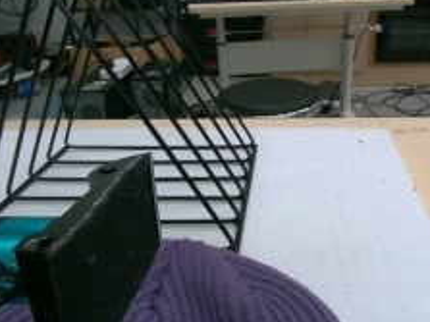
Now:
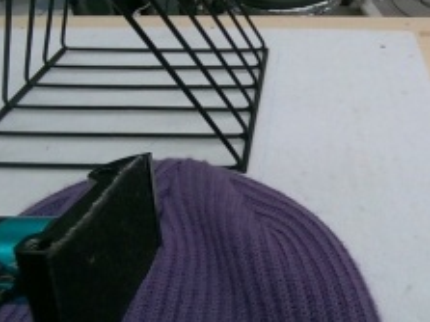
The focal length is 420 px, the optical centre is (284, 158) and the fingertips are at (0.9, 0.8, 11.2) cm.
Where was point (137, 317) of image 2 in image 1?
out of view
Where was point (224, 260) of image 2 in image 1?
out of view
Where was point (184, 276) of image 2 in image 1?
out of view
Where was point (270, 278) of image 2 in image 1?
out of view
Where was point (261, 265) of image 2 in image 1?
out of view
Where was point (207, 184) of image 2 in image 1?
[203, 260]
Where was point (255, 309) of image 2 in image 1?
out of view
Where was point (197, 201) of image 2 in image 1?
[194, 277]
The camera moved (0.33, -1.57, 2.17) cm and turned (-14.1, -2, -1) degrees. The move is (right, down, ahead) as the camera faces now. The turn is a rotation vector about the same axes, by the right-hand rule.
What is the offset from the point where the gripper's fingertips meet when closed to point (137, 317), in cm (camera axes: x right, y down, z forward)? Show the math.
Same point in image 1: out of view, so can't triangulate
Depth ~ 16.6 cm
Right of the camera = (x - centre x) * depth / focal length = (137 - 284) * 16.6 / 420 = -5.8 cm
Down from the camera = (y - centre y) * depth / focal length = (317 - 158) * 16.6 / 420 = 6.3 cm
From the fingertips = (right, down, depth) - fingertips = (-5.8, 6.3, 16.6) - (0.9, 0.8, 11.2) = (-6.7, 5.5, 5.4) cm
Would the fingertips close on that exact spot? no
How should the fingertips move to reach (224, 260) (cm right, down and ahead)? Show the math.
Same point in image 1: out of view, so can't triangulate
Depth ~ 18.4 cm
Right of the camera = (x - centre x) * depth / focal length = (224 - 284) * 18.4 / 420 = -2.6 cm
Down from the camera = (y - centre y) * depth / focal length = (260 - 158) * 18.4 / 420 = 4.5 cm
From the fingertips = (right, down, depth) - fingertips = (-2.6, 4.5, 18.4) - (0.9, 0.8, 11.2) = (-3.5, 3.7, 7.2) cm
Would the fingertips close on that exact spot? no
